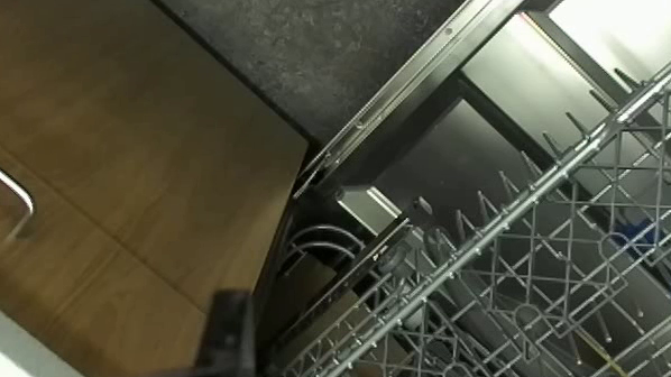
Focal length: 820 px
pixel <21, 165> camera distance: 0.611 meters.
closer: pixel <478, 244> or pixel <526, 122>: Pixel <478, 244>.
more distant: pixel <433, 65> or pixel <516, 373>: Pixel <433, 65>.
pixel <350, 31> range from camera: 1.230 meters.
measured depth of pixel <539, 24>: 1.005 meters.
